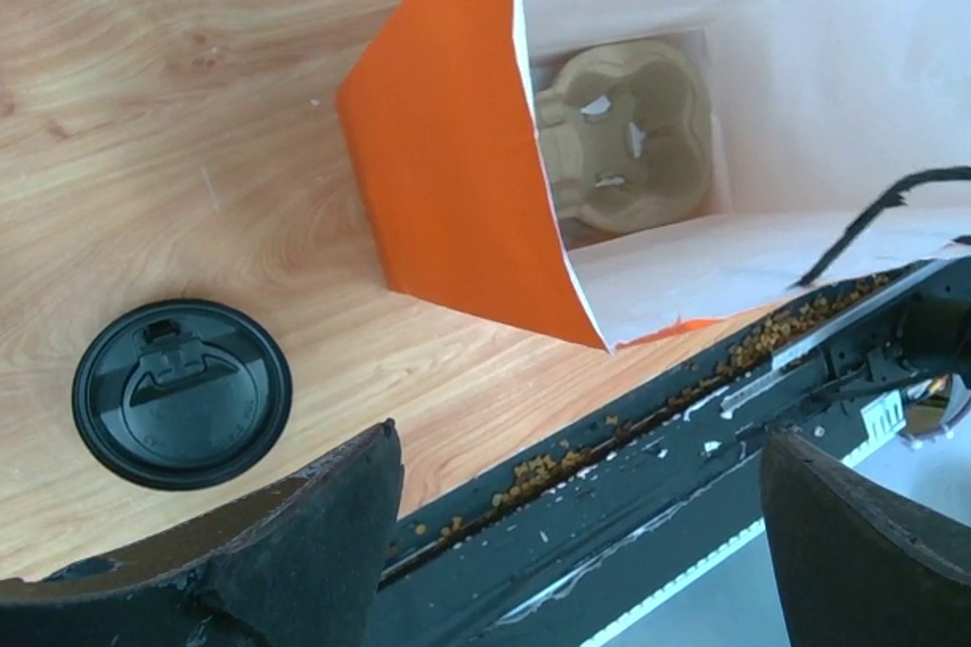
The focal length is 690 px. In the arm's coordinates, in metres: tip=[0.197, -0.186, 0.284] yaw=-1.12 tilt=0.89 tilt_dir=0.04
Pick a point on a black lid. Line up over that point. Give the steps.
Black lid: pixel (182, 389)
Where the gripper would land: (365, 338)
Gap right in the picture ≈ -0.091 m
Gap up in the picture ≈ -0.021 m
Picture right, in the arm's axes = (cos(yaw), sin(yaw)) = (cos(-1.12), sin(-1.12)) = (0.436, -0.900)
Picture up, in the arm's axes = (-sin(yaw), cos(yaw)) = (0.900, 0.436)
Move = gap right · picture right + gap up · picture up = -0.091 · (0.436, -0.900) + (-0.021) · (0.900, 0.436) = (-0.059, 0.073) m
Target = tip + move = (0.197, -0.186) + (-0.059, 0.073) = (0.138, -0.113) m
Distance to move = √((-0.059)² + 0.073²) = 0.094 m
Lined up before the move (within 0.02 m)? 0.094 ≥ 0.02, so no
